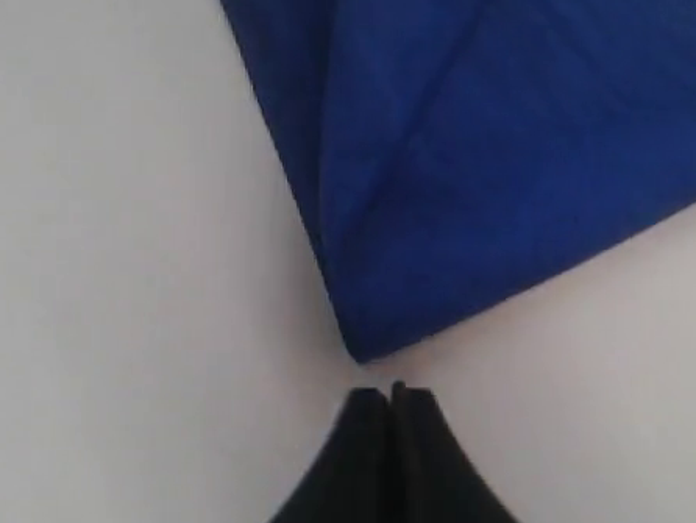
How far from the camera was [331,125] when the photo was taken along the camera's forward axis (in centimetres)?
29.7

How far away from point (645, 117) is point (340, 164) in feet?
0.526

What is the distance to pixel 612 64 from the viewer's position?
36.4 centimetres

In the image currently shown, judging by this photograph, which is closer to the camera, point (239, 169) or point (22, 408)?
point (22, 408)

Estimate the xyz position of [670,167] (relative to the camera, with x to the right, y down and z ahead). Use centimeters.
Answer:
(14.8, -4.3, 34.9)

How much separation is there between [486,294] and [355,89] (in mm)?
95

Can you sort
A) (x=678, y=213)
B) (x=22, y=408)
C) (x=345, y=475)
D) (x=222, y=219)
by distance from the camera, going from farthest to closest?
1. (x=678, y=213)
2. (x=222, y=219)
3. (x=22, y=408)
4. (x=345, y=475)

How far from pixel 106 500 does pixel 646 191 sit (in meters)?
0.253

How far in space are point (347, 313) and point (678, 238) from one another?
0.172m

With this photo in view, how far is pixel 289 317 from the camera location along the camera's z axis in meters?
0.281

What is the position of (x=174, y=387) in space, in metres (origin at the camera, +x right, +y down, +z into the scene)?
(-0.058, 0.042, 0.260)

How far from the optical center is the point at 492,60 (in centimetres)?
33.8

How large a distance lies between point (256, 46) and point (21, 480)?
0.179 metres

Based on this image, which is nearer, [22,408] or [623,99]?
[22,408]

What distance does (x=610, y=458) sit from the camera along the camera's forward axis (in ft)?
0.984

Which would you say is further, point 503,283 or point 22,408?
point 503,283

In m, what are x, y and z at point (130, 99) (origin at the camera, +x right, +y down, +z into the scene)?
(-0.081, -0.061, 0.290)

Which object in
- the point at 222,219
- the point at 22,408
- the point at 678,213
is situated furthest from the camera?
the point at 678,213

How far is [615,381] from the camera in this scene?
0.313 metres

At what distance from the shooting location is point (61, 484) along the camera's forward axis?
0.241 meters

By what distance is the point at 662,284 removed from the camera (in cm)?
33.6

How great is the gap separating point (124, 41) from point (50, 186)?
2.61 inches

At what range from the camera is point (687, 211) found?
1.164 ft
